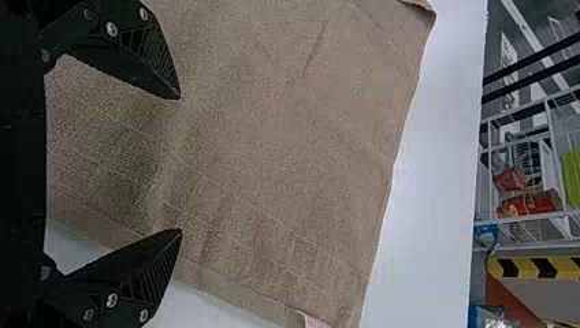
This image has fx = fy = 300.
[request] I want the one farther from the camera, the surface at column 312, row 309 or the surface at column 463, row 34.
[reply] The surface at column 463, row 34
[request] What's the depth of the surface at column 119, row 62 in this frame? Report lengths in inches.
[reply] 5.6 inches
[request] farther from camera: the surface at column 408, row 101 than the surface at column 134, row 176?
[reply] Yes
